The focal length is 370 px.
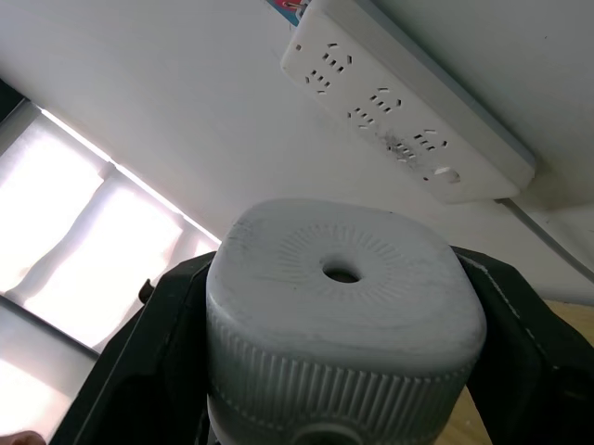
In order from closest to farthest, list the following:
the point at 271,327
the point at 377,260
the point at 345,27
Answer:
the point at 271,327
the point at 377,260
the point at 345,27

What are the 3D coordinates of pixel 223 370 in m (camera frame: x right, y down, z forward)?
(-0.014, 0.028, 0.066)

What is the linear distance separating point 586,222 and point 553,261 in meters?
0.08

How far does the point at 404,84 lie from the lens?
207mm

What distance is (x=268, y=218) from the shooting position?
0.305 ft

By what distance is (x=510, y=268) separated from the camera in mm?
77

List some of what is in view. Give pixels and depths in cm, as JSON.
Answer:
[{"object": "mosquito repellent heater", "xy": [342, 325], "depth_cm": 6.3}]

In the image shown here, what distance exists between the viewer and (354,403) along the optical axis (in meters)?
0.06

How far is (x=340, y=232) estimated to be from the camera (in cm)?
9.2

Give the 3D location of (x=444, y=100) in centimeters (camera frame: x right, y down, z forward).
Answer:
(8.6, -7.1, 21.0)

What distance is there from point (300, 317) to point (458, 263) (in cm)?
4.1

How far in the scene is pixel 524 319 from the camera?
0.206 ft

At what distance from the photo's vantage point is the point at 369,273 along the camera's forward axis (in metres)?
0.08

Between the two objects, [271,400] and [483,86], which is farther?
[483,86]

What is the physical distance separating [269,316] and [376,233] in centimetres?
4.1

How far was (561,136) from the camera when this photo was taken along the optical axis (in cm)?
21.3

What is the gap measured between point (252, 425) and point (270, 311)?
22 mm

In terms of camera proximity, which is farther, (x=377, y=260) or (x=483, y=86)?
(x=483, y=86)
